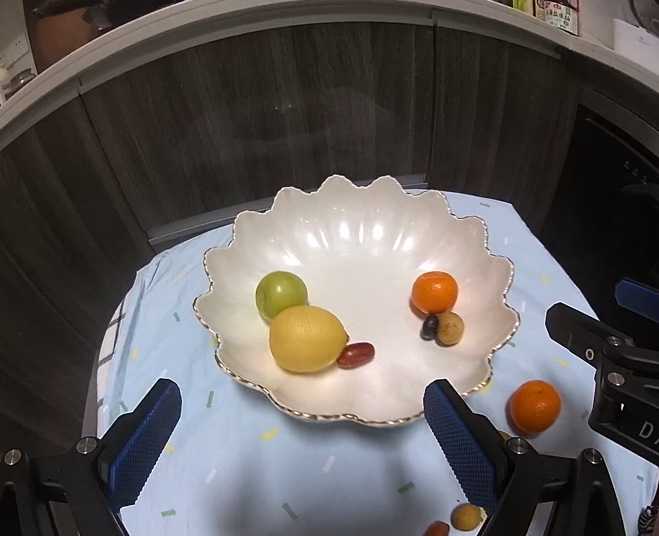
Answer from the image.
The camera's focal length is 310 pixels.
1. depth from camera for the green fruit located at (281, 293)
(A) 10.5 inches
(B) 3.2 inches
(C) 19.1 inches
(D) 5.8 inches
A
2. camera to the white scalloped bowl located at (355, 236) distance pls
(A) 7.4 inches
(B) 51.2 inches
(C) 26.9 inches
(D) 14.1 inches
D
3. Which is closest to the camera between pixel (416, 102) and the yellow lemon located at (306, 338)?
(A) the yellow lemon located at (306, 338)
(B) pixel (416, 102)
A
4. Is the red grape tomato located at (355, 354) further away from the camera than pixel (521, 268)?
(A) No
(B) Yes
A
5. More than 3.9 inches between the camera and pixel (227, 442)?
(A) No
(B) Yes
B
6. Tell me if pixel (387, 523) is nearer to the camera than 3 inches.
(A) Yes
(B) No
B
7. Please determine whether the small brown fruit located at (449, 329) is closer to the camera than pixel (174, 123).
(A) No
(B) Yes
B
